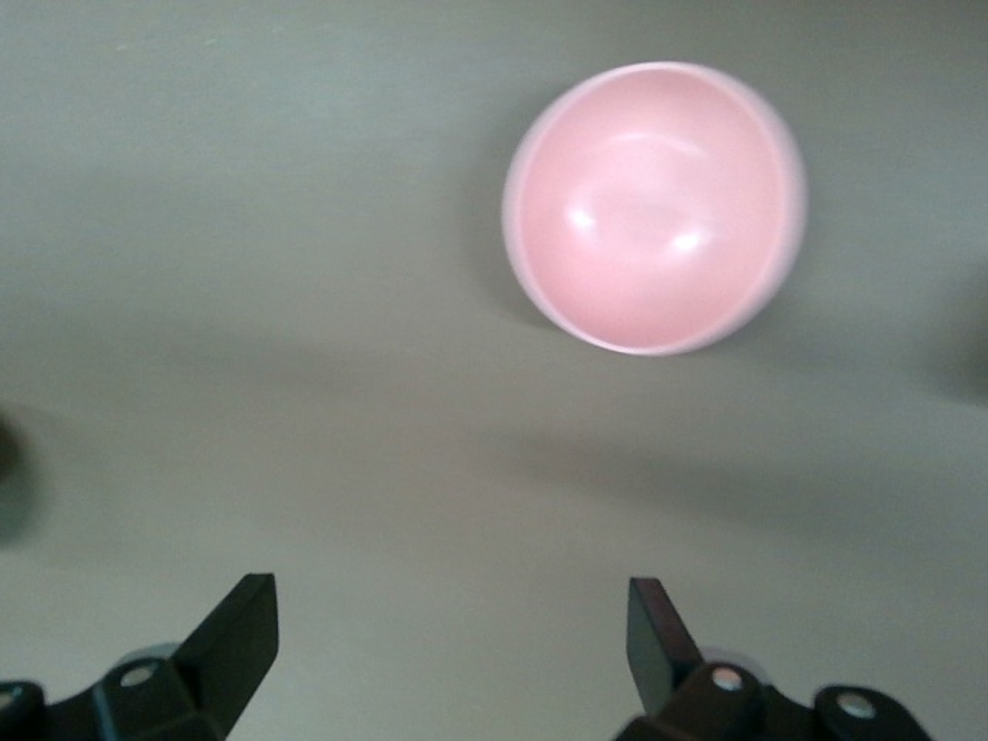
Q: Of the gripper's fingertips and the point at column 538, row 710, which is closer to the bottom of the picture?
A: The point at column 538, row 710
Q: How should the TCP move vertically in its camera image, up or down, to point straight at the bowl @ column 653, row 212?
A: Up
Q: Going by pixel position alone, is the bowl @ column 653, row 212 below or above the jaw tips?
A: Above
